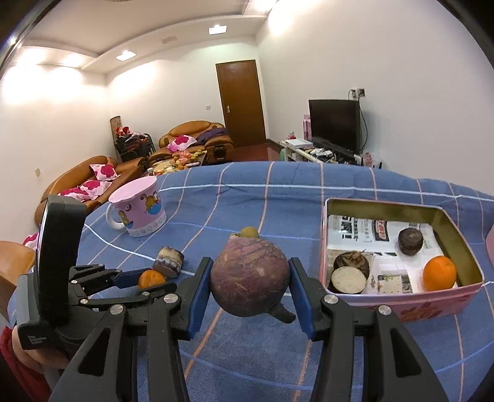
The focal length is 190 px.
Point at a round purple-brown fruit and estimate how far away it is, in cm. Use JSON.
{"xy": [250, 278], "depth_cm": 8.8}
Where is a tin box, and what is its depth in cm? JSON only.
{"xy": [401, 301], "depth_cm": 10.2}
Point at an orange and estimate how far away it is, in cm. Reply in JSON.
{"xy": [151, 278], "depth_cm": 17.7}
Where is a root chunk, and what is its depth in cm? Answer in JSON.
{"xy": [168, 261], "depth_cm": 20.1}
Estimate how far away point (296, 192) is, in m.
0.29
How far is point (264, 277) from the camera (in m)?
0.09
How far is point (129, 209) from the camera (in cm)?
27.2
